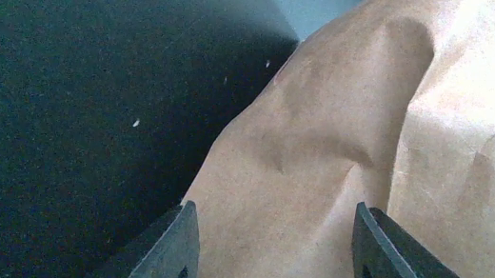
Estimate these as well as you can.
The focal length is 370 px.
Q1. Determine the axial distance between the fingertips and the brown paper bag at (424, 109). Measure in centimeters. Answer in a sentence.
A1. The brown paper bag at (424, 109) lies ahead of the gripper tips, along the gripper axis, by 1.5 cm.

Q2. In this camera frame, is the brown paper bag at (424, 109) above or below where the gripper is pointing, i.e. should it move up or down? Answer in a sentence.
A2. Pointing the TCP at the brown paper bag at (424, 109) means moving it in the image up.

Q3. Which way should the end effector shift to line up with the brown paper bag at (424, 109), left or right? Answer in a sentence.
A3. In this image, the brown paper bag at (424, 109) sits on the gripper's right.

